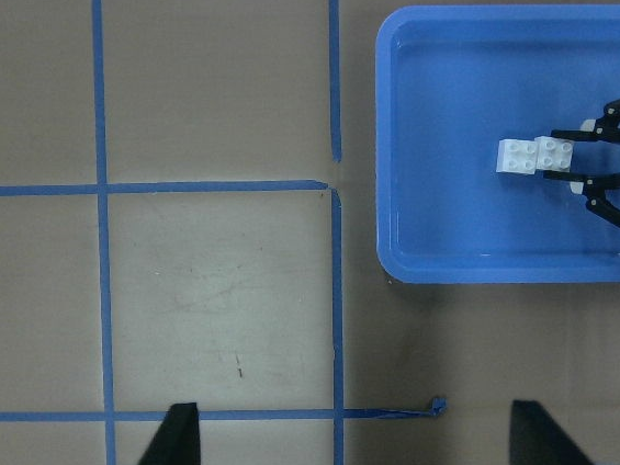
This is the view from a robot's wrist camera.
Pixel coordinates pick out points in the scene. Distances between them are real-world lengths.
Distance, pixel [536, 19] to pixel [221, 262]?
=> 38.9cm.
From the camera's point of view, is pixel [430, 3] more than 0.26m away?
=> Yep.
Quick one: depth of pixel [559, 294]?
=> 52.1cm.
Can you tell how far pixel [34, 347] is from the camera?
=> 54.2cm.
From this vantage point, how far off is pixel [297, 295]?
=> 52.9cm.
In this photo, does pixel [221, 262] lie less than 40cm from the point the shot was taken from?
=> Nope.
